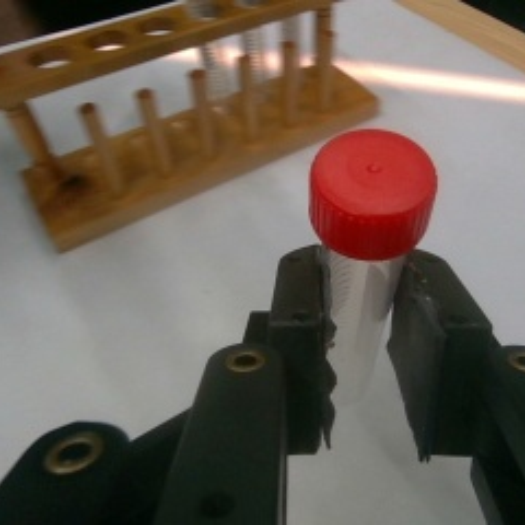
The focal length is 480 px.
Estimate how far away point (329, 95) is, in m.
0.33
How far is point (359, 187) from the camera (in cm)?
6.4
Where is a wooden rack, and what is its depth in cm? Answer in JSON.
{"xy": [106, 184], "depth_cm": 28.8}
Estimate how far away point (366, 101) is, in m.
0.34
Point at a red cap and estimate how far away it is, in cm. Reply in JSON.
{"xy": [372, 171], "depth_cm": 6.6}
